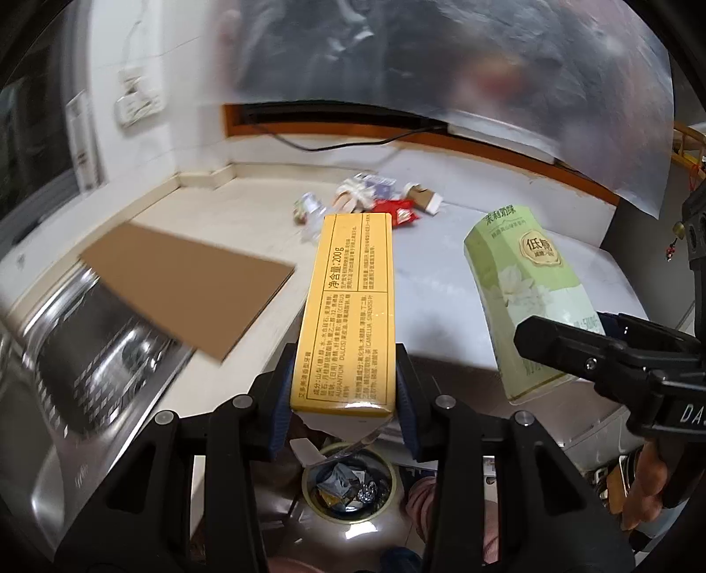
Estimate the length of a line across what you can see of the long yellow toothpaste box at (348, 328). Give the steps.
Real span ≈ 3.7 cm
Edge pixels: (300, 328), (394, 328)
Span in pixels = 394 - 300 = 94 px
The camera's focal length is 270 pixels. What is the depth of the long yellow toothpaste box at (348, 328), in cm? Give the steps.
Distance = focal length * real span / span in pixels = 270 * 3.7 / 94 = 10.6 cm
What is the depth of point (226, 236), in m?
0.444
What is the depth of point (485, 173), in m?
0.493
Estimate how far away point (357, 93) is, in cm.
44.1
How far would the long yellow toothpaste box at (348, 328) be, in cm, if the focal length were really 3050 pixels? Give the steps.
Distance = focal length * real span / span in pixels = 3050 * 3.7 / 94 = 120.1 cm
